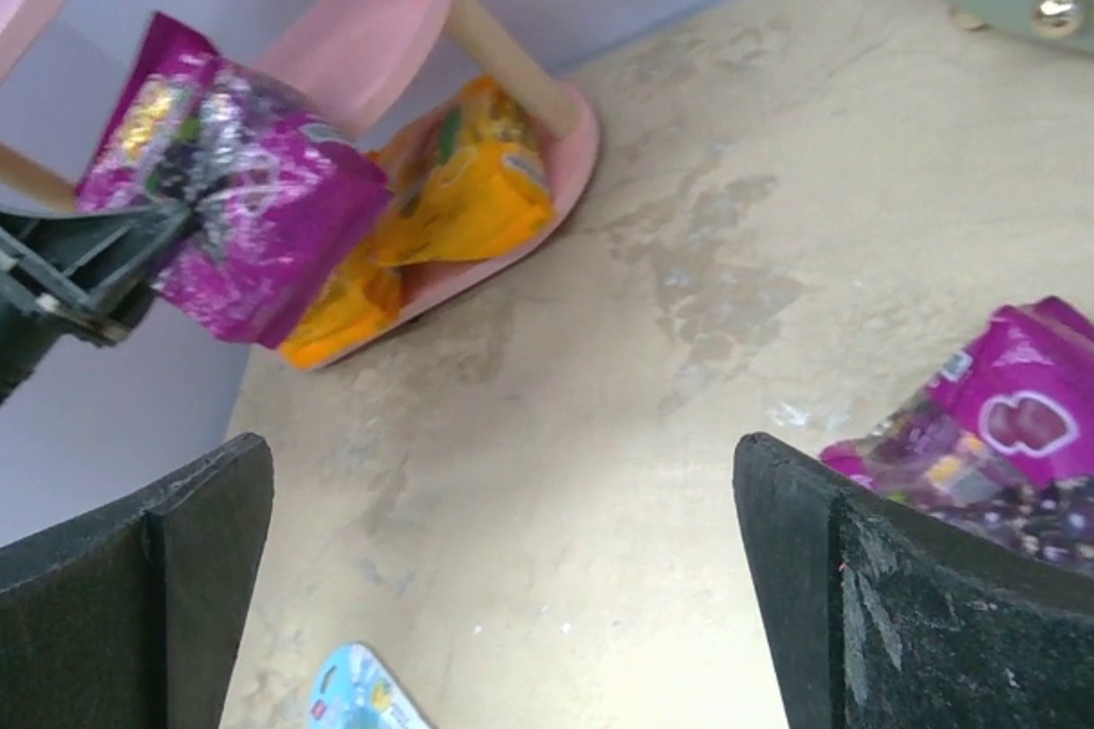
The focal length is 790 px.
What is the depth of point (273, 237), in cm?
44.2
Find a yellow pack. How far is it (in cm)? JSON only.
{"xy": [354, 307], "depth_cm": 63.8}
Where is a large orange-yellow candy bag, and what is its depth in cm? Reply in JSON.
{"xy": [461, 159], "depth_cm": 55.7}
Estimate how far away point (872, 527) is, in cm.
9.6
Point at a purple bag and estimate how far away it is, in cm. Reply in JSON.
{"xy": [217, 141], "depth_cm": 44.0}
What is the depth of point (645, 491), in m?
0.473
